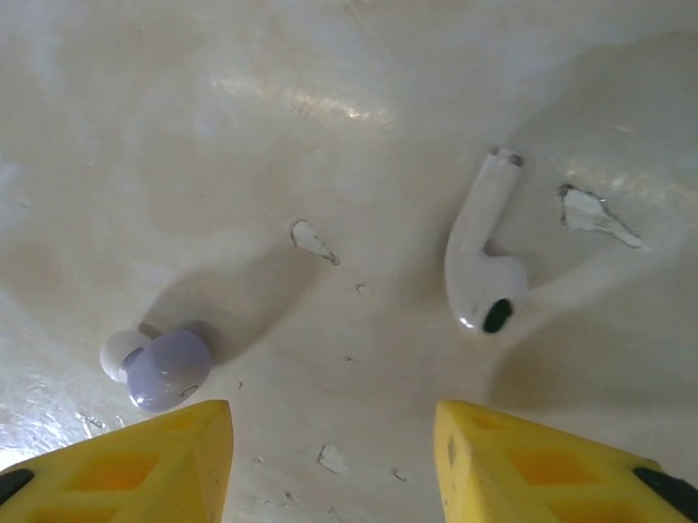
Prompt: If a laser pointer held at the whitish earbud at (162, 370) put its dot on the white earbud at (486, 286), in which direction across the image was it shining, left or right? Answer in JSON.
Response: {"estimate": "right"}

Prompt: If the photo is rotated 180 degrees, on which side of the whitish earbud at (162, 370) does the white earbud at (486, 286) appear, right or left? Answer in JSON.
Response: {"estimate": "left"}

